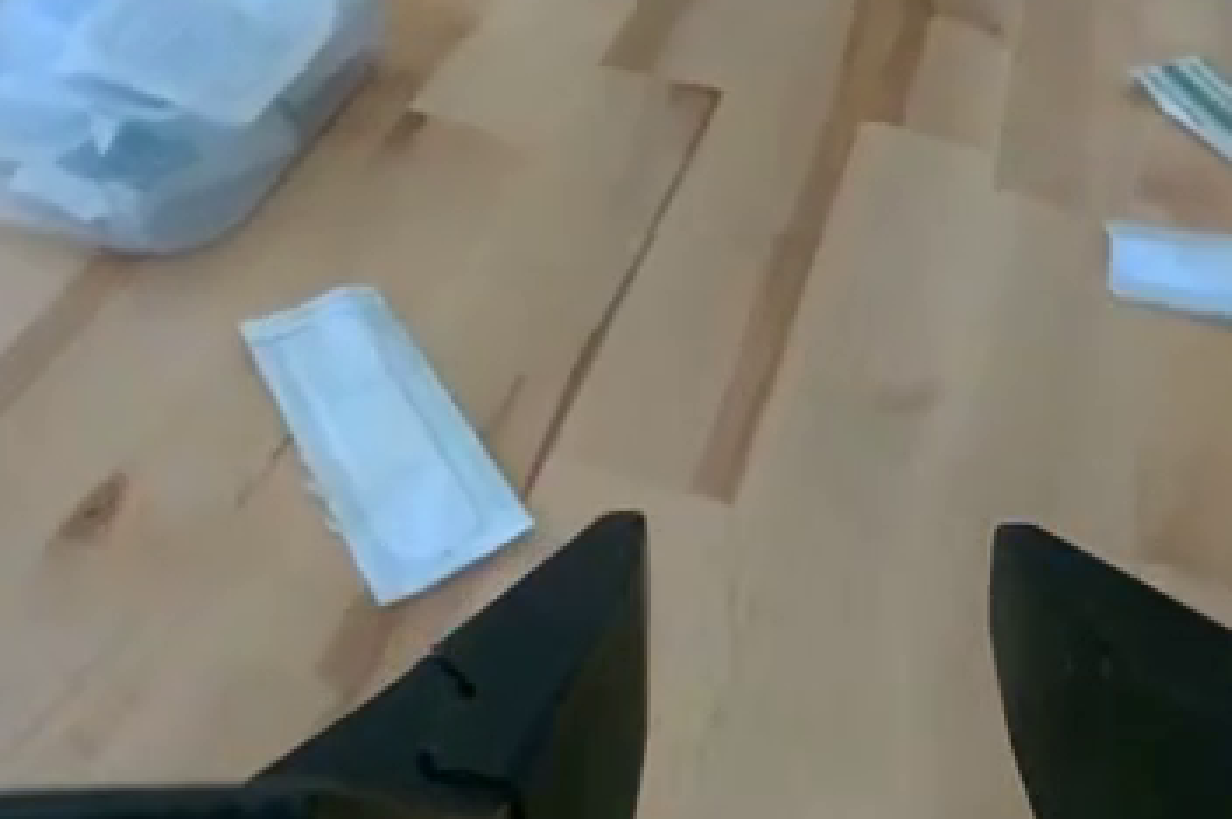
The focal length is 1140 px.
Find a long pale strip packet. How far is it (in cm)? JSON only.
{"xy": [414, 488], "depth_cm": 24.6}
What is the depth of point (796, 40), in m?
0.384
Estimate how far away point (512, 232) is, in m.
0.305
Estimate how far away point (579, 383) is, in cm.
27.0
